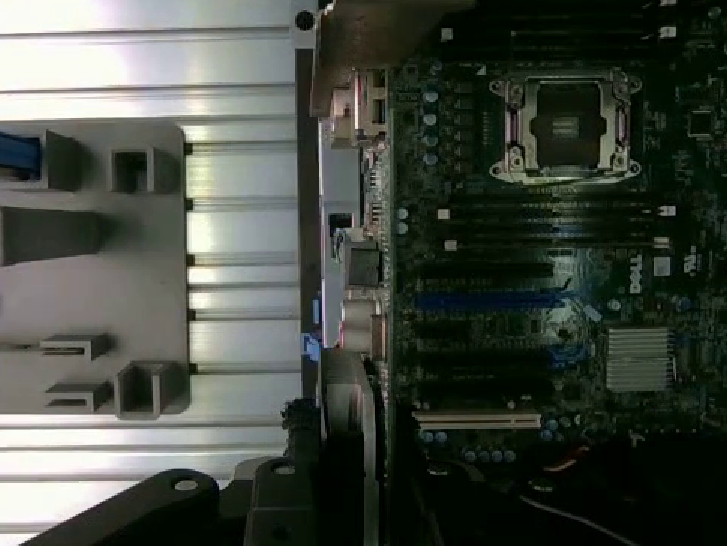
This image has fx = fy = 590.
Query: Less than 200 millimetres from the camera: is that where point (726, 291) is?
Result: no
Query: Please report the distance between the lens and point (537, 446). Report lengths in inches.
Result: It's about 16.5 inches away.
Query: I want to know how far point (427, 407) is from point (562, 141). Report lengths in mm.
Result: 201 millimetres
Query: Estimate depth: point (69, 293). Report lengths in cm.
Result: About 40.7 centimetres from the camera.
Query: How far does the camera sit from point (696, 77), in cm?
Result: About 40.8 centimetres.
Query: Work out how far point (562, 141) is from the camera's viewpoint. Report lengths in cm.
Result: Depth: 40.3 centimetres.
